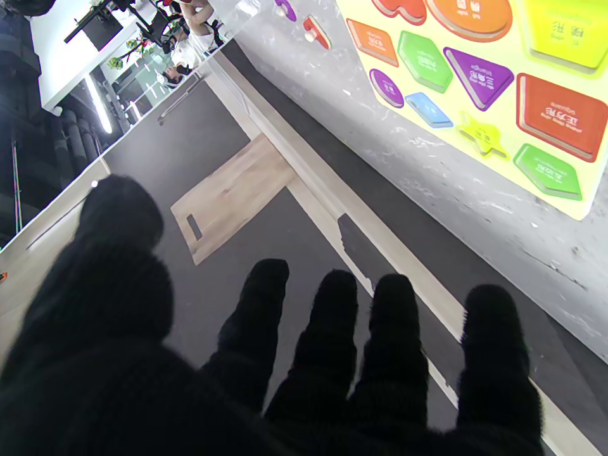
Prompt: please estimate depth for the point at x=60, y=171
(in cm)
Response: 304.3 cm

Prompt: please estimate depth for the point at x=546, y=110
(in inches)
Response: 8.1 in

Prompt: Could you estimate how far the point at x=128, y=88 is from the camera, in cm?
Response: 370.9 cm

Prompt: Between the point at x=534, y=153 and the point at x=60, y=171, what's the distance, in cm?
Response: 375.7 cm

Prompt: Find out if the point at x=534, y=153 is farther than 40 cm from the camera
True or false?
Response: false

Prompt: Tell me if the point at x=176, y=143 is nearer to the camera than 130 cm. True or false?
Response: true

